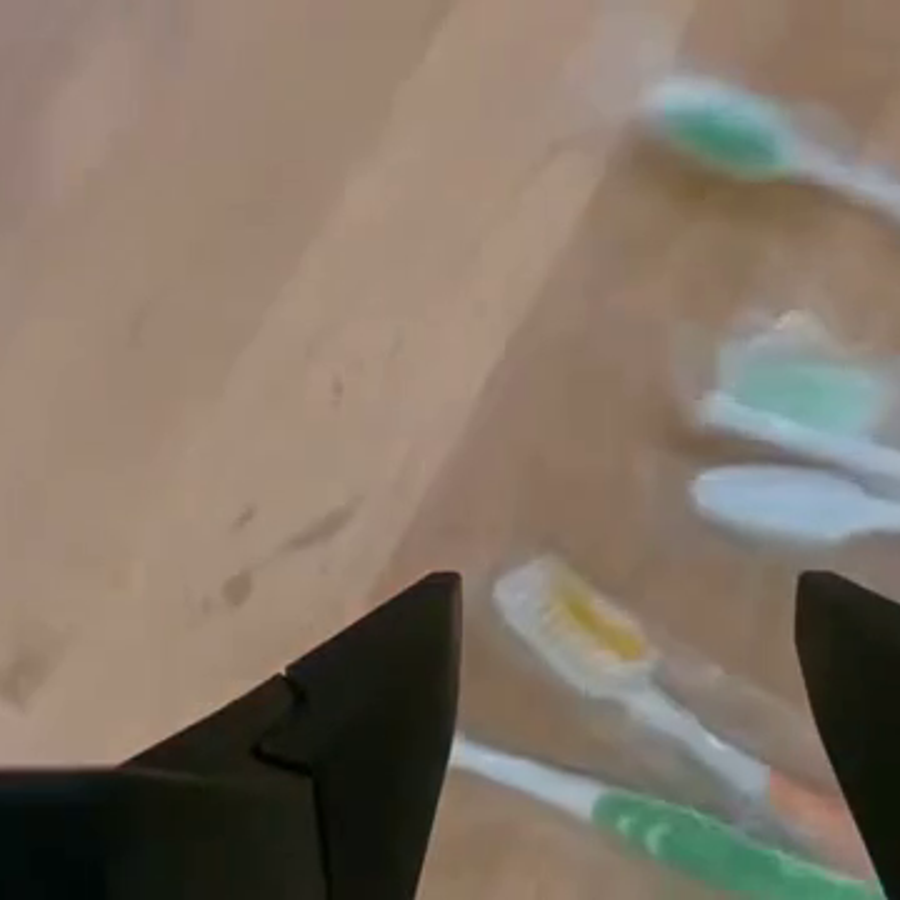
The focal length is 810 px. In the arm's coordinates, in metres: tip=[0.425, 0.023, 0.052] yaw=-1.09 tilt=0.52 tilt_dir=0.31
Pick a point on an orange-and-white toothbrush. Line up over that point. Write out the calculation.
Orange-and-white toothbrush: pixel (571, 623)
Going straight down, the gripper lands at: (577, 598)
Offset right in the picture ≈ -0.001 m
Offset up in the picture ≈ -0.005 m
Picture right, in the arm's axes = (cos(yaw), sin(yaw)) = (cos(-1.09), sin(-1.09)) = (0.462, -0.887)
Picture up, in the arm's axes = (-sin(yaw), cos(yaw)) = (0.887, 0.462)
Move = offset right × picture right + offset up × picture up = -0.001 × (0.462, -0.887) + (-0.005) × (0.887, 0.462) = (-0.005, -0.001) m
Goal = tip + move = (0.425, 0.023) + (-0.005, -0.001) = (0.420, 0.022) m
Distance to move = √((-0.005)² + (-0.001)²) = 0.005 m
Already lined up (within 0.02 m)? 0.005 < 0.02, so yes
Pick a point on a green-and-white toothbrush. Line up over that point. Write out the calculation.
Green-and-white toothbrush: pixel (713, 121)
Going straight down, the gripper lands at: (577, 598)
Offset right in the picture ≈ 0.030 m
Offset up in the picture ≈ 0.101 m
Picture right, in the arm's axes = (cos(yaw), sin(yaw)) = (cos(-1.09), sin(-1.09)) = (0.462, -0.887)
Picture up, in the arm's axes = (-sin(yaw), cos(yaw)) = (0.887, 0.462)
Move = offset right × picture right + offset up × picture up = 0.030 × (0.462, -0.887) + 0.101 × (0.887, 0.462) = (0.103, 0.020) m
Goal = tip + move = (0.425, 0.023) + (0.103, 0.020) = (0.528, 0.043) m
Distance to move = √(0.103² + 0.020²) = 0.105 m
Already lined up (within 0.02 m)? 0.105 ≥ 0.02, so no
